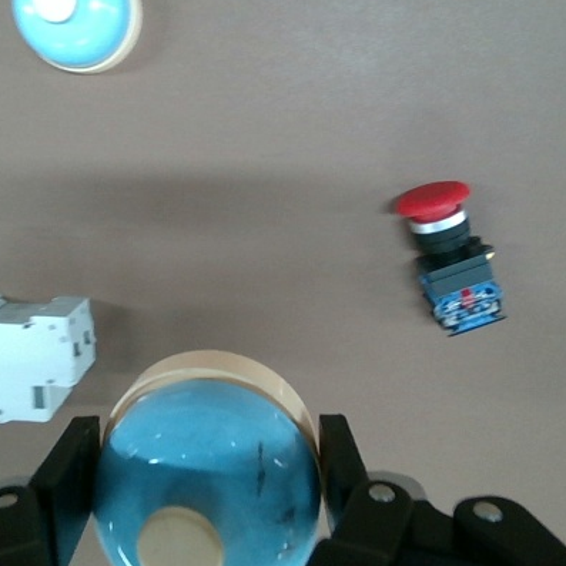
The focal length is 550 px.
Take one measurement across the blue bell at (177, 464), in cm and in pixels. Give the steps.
Real span ~ 5.6 cm
Endpoints: (99, 464), (318, 464)
Span in the image = 318 - 99 = 219 px
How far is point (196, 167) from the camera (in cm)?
31.7
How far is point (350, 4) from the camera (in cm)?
29.2
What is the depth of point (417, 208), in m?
0.286
